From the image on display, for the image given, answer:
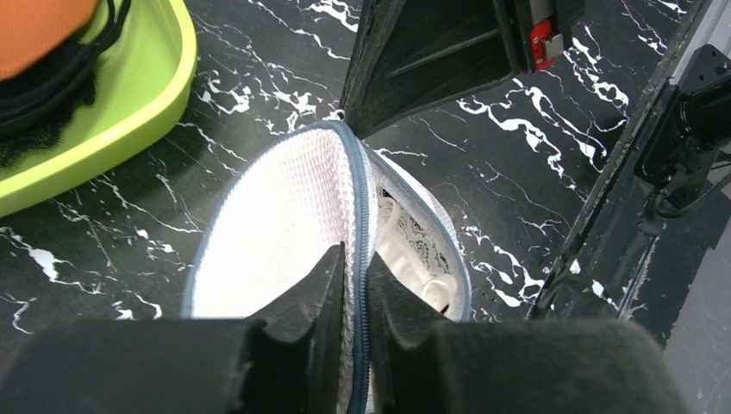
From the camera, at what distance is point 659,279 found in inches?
14.20

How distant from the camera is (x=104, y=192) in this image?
287 millimetres

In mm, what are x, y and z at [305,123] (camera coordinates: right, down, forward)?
(-46, -76, 326)

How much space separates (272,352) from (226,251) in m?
0.150

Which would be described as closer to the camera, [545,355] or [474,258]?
[545,355]

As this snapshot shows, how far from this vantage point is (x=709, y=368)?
354 millimetres

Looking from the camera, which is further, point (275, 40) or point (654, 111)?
point (654, 111)

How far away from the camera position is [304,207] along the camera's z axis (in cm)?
16.6

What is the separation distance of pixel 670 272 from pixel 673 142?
0.453 feet

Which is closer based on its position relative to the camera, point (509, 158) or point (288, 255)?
point (288, 255)

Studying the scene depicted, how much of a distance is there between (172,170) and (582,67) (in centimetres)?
41.7

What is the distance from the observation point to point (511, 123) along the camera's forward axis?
1.196 ft

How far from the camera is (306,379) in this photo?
0.066 meters

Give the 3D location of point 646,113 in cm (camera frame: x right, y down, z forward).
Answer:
(31.0, -10.5, 39.7)

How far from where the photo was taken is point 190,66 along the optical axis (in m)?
0.236

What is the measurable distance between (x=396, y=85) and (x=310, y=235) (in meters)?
0.075

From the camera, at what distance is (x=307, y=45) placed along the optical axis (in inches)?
13.42
